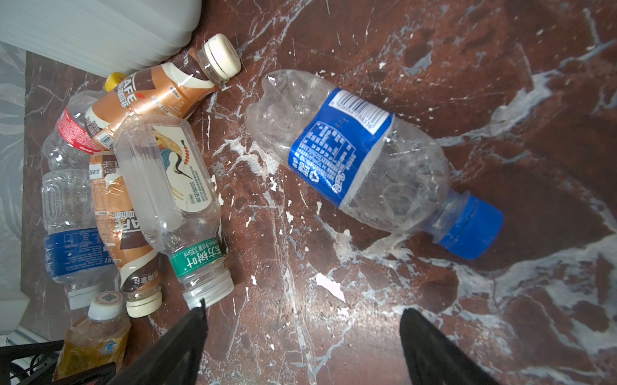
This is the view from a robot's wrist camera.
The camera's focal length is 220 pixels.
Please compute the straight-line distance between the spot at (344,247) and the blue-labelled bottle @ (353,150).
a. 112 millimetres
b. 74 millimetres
b
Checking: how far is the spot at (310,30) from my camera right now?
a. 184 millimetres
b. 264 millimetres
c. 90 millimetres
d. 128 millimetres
a
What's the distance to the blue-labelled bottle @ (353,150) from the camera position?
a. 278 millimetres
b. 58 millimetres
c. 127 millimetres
c
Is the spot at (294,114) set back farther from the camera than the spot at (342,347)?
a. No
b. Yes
a
